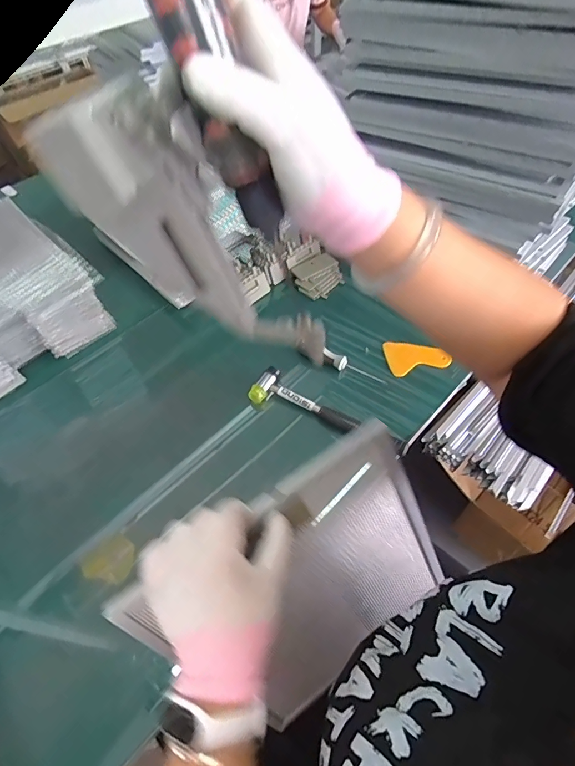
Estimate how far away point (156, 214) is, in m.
0.286
